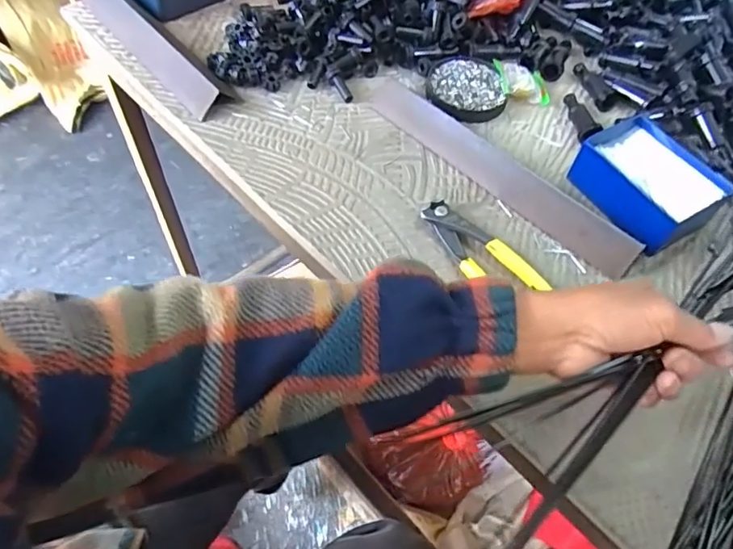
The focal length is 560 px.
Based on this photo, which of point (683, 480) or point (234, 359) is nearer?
point (234, 359)

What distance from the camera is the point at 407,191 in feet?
1.637

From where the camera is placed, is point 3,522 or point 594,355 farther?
point 594,355

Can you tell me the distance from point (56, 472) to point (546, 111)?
0.535 metres

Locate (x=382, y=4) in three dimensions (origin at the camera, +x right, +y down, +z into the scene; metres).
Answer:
(0.017, -0.294, 0.605)

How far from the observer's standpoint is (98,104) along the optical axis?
1799 mm

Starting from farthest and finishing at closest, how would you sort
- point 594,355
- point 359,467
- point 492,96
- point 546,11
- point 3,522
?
1. point 359,467
2. point 546,11
3. point 492,96
4. point 594,355
5. point 3,522

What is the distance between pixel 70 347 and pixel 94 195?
4.937 ft

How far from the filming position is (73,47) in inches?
75.20

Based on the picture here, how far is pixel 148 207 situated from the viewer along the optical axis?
1.517m

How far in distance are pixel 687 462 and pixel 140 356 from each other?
0.358 metres

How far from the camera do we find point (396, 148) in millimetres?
533

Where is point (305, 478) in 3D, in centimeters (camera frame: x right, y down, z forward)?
(-12.3, 41.0, 111.7)

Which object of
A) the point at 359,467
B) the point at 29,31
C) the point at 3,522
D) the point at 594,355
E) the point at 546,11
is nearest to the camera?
the point at 3,522

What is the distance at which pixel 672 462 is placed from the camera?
379 millimetres

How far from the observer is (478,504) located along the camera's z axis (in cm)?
108.6

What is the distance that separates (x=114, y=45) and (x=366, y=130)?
0.974 feet

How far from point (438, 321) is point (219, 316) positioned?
116mm

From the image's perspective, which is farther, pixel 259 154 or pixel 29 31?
pixel 29 31

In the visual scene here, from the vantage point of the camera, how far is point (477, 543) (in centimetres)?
103.1

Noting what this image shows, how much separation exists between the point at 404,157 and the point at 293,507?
0.823 metres

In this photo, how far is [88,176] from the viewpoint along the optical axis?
160.2 cm

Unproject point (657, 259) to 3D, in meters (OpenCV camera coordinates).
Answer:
(0.252, -0.013, 0.481)
